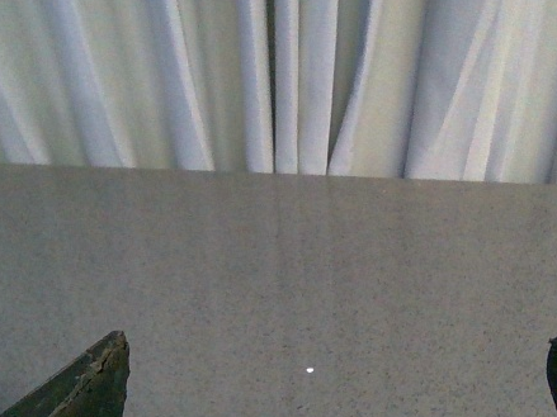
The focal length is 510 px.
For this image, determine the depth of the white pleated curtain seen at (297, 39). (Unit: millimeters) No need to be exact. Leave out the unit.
593

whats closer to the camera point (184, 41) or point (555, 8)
point (555, 8)

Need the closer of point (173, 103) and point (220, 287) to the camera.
point (220, 287)

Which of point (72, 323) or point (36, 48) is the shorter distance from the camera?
point (72, 323)

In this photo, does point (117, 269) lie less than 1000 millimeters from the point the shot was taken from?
Yep

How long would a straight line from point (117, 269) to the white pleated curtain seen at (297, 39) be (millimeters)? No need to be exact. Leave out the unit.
326

